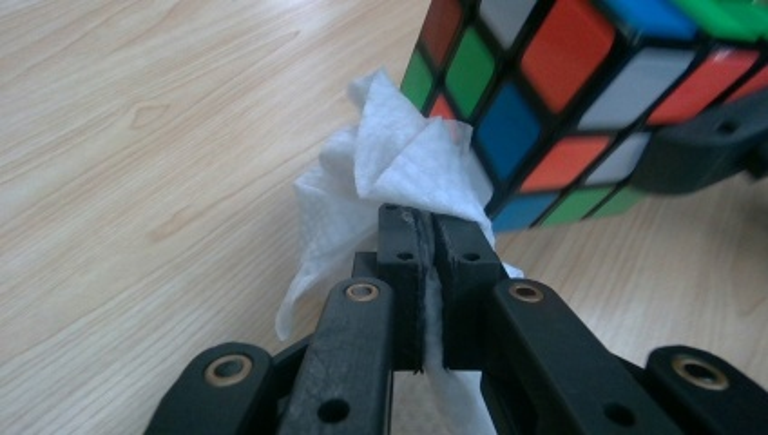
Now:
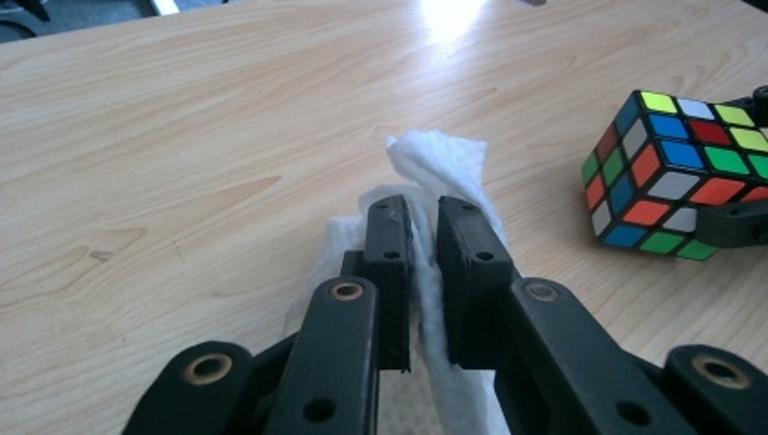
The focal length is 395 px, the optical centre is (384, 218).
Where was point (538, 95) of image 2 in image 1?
[352, 32]
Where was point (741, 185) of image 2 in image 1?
moved
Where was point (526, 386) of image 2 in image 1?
on the gripper
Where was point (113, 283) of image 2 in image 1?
out of view
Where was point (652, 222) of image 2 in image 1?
moved
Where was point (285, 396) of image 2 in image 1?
on the gripper
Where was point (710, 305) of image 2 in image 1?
[546, 246]
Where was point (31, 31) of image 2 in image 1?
out of view
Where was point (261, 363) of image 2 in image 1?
on the gripper
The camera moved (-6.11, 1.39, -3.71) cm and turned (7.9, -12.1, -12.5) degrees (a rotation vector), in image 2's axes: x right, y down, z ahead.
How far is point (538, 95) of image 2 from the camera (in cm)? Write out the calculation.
Same point in image 1: (352, 32)
Lens distortion: small
With the camera's turn undone = (352, 32) rotated by (-7.9, 12.1, 12.5) degrees = (469, 99)
Shift in x = 469 - 538 = -69 px
Pixels from centre = 469 - 384 = 85 px
Depth = (focal length × move right - pixels from centre × move ahead) / shift = (395 × (-6.11) - 85 × (-3.71)) / (-69) = (-2413.45 - (-315.35)) / (-69) = -2098.1 / (-69) = 30.4 cm
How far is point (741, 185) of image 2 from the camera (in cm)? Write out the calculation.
Same point in image 1: it moved, so can't triangulate
Depth by eye ≈ 16.0 cm
